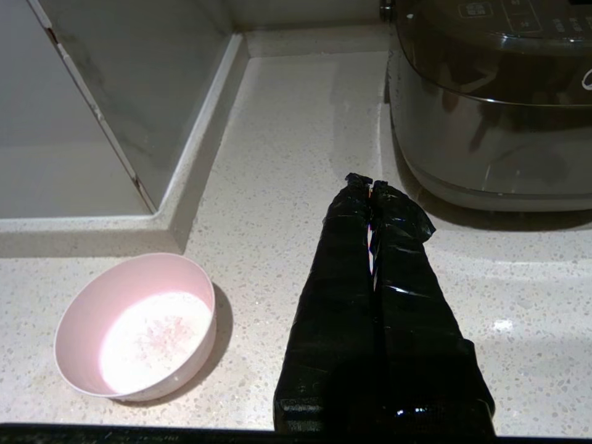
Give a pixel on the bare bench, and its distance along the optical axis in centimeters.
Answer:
[303, 111], 55.2 centimeters

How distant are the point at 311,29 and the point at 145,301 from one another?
50.4 cm

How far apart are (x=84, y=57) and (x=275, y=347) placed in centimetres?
25.9

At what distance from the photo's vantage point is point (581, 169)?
0.294 m

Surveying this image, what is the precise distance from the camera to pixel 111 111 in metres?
0.326

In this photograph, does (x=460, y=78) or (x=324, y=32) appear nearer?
(x=460, y=78)

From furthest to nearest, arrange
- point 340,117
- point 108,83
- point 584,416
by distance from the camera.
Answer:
point 340,117
point 108,83
point 584,416

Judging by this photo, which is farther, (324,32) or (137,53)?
(324,32)

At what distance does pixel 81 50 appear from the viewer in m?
0.293

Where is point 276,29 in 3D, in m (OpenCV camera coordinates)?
(-0.030, -0.315, 0.665)

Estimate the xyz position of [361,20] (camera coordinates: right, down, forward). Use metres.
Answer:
(0.105, -0.322, 0.638)

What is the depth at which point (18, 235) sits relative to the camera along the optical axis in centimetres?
40.7

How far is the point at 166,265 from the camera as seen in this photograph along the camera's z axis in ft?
1.178

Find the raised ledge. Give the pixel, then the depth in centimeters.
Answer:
(55,231), 39.9 centimeters

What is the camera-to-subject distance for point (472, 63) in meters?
0.265

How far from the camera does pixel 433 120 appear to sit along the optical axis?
31.2cm

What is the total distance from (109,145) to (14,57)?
3.15 inches

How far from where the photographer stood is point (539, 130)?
27.4 centimetres

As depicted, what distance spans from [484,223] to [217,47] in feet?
1.427

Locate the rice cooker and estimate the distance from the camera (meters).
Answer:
[537,105], 0.261 meters
